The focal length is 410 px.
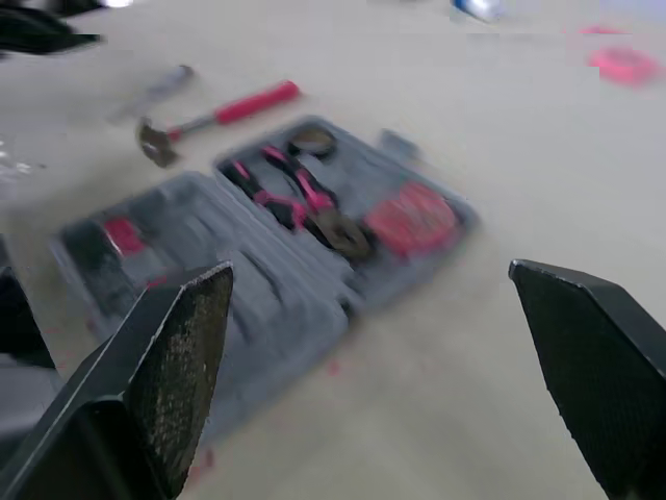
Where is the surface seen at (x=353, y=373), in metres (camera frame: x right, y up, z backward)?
(0.009, -0.071, -0.228)

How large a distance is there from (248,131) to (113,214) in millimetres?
154

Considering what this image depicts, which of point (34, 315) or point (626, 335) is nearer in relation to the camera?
point (626, 335)

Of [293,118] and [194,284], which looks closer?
[194,284]

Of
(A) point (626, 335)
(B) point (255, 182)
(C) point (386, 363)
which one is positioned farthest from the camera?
(B) point (255, 182)

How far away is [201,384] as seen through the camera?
0.252 ft

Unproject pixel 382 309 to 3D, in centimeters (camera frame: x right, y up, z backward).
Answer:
(2.9, -4.0, -25.8)

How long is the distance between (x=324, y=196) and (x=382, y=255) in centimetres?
7.1

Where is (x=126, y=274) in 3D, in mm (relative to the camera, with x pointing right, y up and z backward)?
(-138, -19, -267)

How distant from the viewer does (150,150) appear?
381 millimetres

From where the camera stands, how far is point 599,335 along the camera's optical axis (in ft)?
0.223

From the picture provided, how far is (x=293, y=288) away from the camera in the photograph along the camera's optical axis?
25.5 centimetres

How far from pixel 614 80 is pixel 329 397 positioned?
0.504m

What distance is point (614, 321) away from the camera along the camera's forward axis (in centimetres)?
6.5

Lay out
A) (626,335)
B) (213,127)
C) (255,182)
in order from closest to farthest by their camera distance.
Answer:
1. (626,335)
2. (255,182)
3. (213,127)

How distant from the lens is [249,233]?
0.286 m

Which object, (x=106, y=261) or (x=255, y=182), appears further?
(x=255, y=182)

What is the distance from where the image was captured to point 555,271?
0.086 m

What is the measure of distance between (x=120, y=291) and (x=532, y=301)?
24.6 centimetres

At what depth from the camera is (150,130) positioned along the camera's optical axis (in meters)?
0.402

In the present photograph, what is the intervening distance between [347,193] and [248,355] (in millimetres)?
152

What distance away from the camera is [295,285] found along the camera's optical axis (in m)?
0.256

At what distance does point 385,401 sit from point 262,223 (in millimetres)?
146
